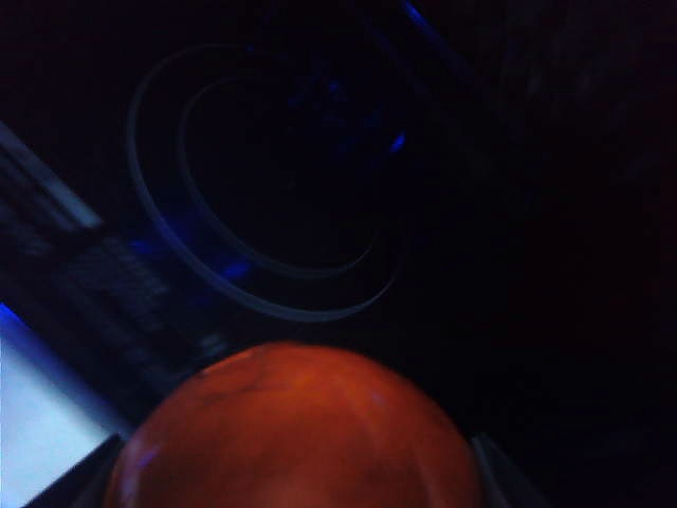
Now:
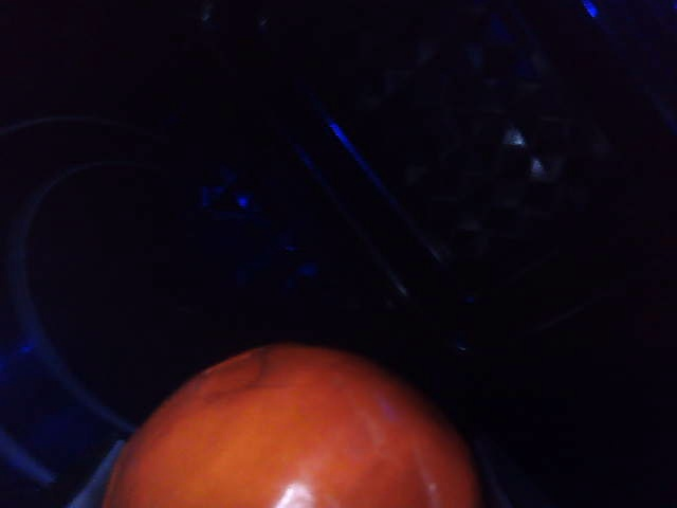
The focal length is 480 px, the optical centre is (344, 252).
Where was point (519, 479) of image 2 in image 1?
on the gripper
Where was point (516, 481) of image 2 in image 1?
on the gripper
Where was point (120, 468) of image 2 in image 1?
on the gripper
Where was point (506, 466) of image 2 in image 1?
on the gripper
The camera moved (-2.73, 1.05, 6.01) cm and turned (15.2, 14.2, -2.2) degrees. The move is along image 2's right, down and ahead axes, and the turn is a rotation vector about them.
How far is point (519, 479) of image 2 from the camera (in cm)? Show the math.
In image 1: it moves with the camera, so can't triangulate
Estimated depth ≈ 8.3 cm
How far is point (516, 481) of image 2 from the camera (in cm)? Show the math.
In image 1: it moves with the camera, so can't triangulate
Estimated depth ≈ 8.3 cm
